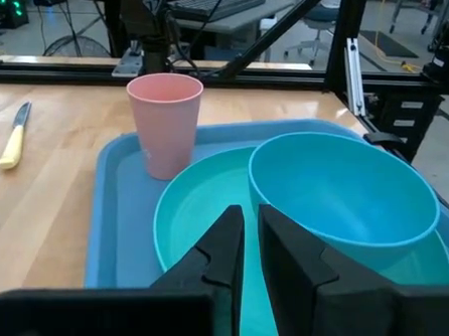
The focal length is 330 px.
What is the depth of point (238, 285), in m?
0.07
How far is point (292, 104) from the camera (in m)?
0.60
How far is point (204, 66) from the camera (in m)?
0.73
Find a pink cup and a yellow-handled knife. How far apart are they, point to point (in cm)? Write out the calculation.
Pink cup: at (164, 93), depth ≈ 38.1 cm
Yellow-handled knife: at (11, 154), depth ≈ 40.6 cm
Difference across the image ≈ 20.9 cm
Depth difference = 40.6 - 38.1 = 2.5 cm
Total distance = √(difference across the image² + depth difference²) = √(20.9² + 2.5²) = 21.0 cm
